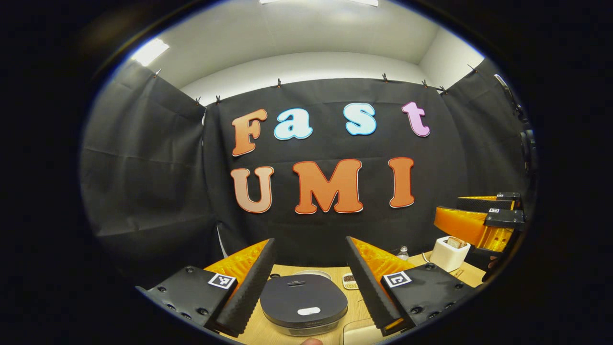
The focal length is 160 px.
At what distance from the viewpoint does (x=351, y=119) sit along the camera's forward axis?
0.799 m

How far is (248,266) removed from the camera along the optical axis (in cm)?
8.6

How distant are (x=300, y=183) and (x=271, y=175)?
18.7cm

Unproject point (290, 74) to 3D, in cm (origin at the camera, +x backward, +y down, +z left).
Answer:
(-103.0, -96.5, 13.4)

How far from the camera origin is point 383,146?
74.0 cm

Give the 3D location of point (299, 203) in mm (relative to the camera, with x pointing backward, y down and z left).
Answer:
(-815, 181, 39)

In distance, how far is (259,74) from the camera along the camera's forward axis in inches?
42.30

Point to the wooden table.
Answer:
(354, 306)

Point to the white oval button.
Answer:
(309, 311)

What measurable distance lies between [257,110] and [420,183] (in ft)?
3.802

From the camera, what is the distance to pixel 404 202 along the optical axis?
0.686 meters

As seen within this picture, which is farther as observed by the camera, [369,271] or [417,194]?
[417,194]

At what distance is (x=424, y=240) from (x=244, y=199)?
3.837 ft

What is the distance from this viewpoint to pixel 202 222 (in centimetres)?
83.6

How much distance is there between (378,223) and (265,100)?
3.785 ft

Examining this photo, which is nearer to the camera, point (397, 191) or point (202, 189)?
point (397, 191)

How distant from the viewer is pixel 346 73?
1005mm

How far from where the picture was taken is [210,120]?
1.014 m

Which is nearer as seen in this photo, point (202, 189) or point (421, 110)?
point (421, 110)
